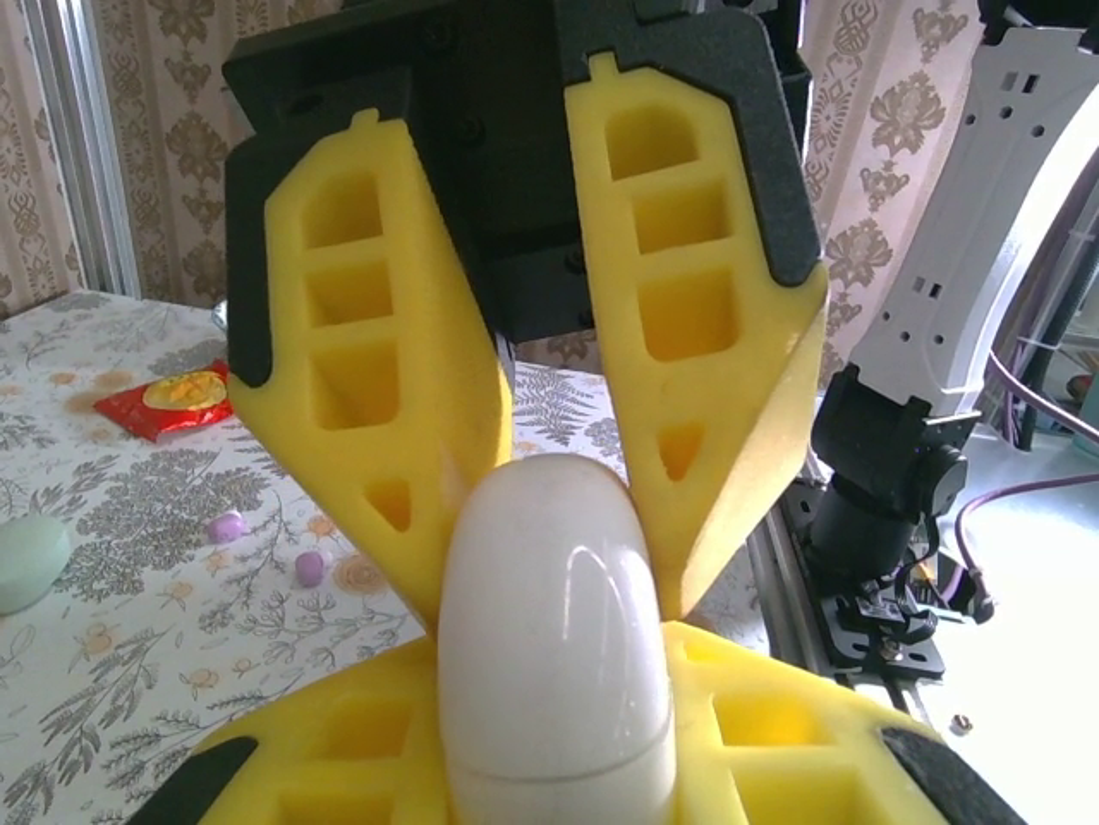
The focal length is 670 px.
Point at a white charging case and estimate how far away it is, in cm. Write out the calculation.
Pixel: (550, 636)
Opposite edges: (438, 639), (661, 639)
Apparent size = 661 - 438 = 223 px
True size ≈ 1.9 cm
Distance from the camera = focal length × true size / apparent size = 670 × 1.9 / 223 = 5.7 cm
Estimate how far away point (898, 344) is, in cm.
39.0
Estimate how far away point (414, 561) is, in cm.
7.1
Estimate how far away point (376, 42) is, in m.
0.098
